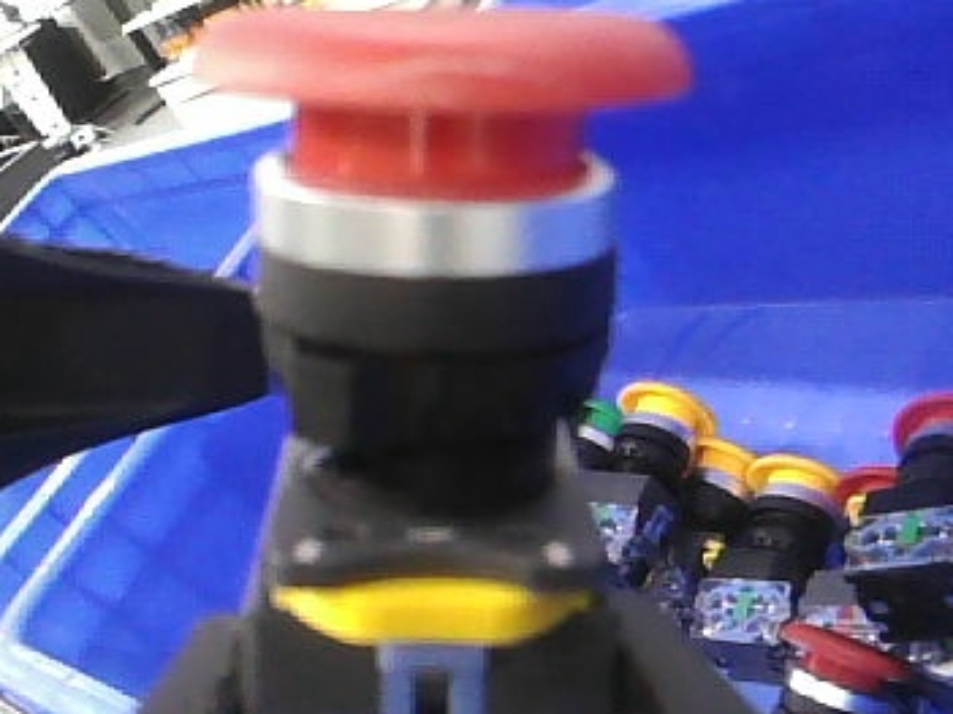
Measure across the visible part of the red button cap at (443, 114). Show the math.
Physical size ≈ 1.3 cm
Opposite edges: (443, 9), (443, 199)
Size in the image = 199 - 9 = 190 px
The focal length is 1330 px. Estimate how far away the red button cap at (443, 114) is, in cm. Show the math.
Depth = focal length × physical size / size in the image = 1330 × 1.3 / 190 = 9.1 cm
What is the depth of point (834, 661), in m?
0.375
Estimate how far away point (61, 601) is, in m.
0.487
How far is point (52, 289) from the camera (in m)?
0.246
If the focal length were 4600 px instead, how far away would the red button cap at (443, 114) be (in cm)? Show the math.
Depth = focal length × physical size / size in the image = 4600 × 1.3 / 190 = 31.5 cm
